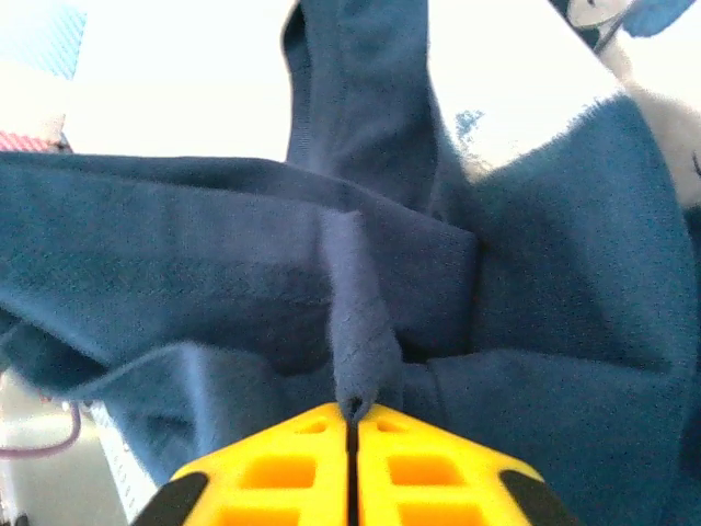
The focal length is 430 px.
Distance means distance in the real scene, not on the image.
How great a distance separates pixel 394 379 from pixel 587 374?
0.044 meters

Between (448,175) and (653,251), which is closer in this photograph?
(653,251)

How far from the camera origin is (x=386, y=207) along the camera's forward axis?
0.403 feet

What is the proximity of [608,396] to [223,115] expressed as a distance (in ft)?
0.853

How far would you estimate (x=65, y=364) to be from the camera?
12.2cm

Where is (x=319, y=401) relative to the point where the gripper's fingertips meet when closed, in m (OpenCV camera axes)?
(-0.008, 0.000, 0.019)

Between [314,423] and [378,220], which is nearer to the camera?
[314,423]

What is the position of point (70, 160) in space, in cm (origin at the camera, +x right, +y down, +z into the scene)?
(-6.8, -2.6, 10.6)

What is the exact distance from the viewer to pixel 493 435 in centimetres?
10.0

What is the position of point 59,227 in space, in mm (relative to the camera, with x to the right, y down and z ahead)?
(-67, -9, 101)

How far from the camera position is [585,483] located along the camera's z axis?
97mm

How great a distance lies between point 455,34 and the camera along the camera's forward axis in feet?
0.392

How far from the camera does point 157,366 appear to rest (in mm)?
110

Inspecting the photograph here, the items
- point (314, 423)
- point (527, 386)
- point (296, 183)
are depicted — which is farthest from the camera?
point (296, 183)

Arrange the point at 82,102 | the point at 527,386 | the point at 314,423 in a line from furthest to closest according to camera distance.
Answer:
the point at 82,102 > the point at 527,386 > the point at 314,423

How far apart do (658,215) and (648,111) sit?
24 mm

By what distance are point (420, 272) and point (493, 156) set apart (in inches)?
1.45

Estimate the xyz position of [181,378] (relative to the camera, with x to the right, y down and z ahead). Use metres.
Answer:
(-0.042, 0.029, 0.111)

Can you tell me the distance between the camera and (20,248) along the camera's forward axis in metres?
0.098

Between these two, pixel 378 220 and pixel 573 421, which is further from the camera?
pixel 378 220

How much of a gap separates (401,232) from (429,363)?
1.44 inches

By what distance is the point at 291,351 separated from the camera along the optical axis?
119mm

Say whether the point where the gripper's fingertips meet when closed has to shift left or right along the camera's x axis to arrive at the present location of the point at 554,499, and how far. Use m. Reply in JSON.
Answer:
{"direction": "right", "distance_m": 0.026}

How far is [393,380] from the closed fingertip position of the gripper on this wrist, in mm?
14

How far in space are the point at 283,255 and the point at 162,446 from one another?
73 millimetres

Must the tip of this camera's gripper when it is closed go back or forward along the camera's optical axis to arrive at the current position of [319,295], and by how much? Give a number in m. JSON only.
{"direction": "forward", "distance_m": 0.023}

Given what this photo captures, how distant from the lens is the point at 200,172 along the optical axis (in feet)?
0.384
